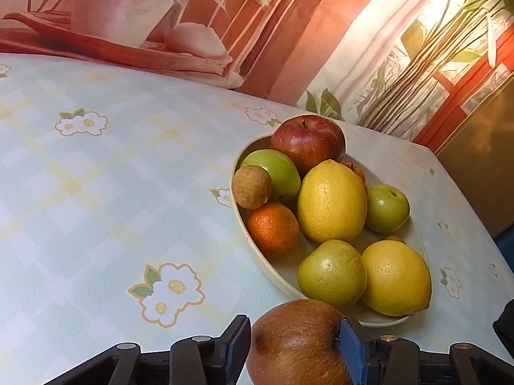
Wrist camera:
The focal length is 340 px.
### A laser rangefinder at the camera fires one pulse that strikes both the brown apple @ 296,359 and the small brown fruit @ 251,187. Does the reflection off the brown apple @ 296,359 come back earlier?
Yes.

### With view-space z negative in front of the camera, would the brown apple @ 296,359 or the small brown fruit @ 251,187 have a z of greater magnitude? Answer the brown apple @ 296,359 or the small brown fruit @ 251,187.
The small brown fruit.

